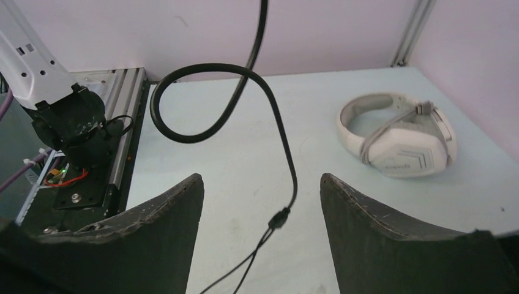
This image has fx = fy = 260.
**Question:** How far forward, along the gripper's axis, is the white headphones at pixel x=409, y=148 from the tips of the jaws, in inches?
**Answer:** Approximately 6.7 in

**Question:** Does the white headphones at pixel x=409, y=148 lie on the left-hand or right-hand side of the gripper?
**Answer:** Right

